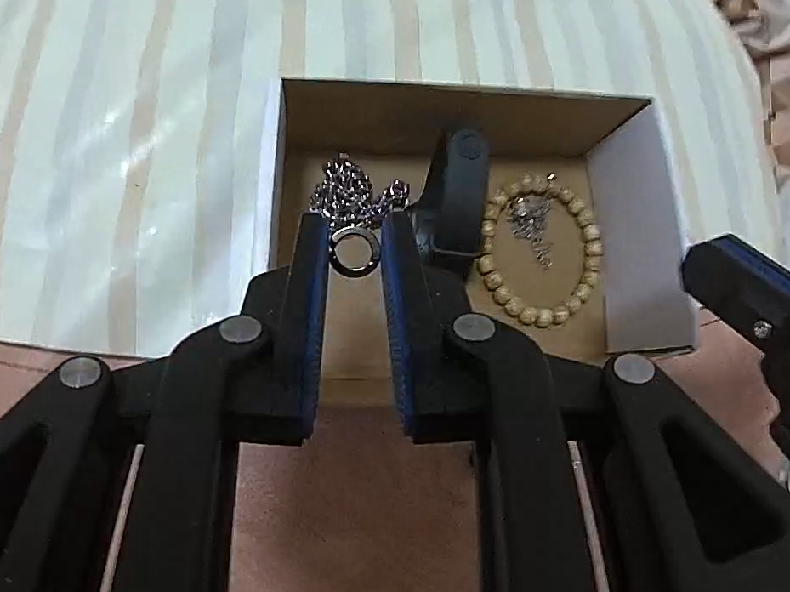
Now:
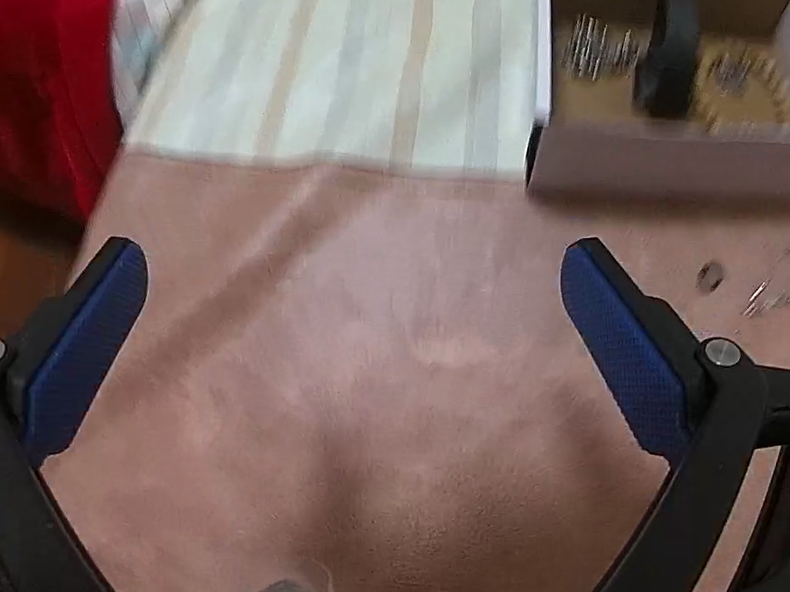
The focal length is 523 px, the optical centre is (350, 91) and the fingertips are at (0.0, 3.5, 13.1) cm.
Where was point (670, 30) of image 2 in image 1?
[449, 193]
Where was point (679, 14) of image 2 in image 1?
[461, 176]
